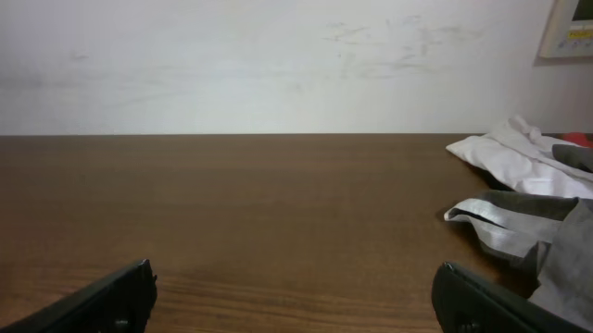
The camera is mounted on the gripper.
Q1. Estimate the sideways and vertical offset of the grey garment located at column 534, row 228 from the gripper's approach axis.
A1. Right: 22.7cm, then down: 10.0cm.

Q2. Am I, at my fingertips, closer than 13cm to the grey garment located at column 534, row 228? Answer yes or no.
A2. No.

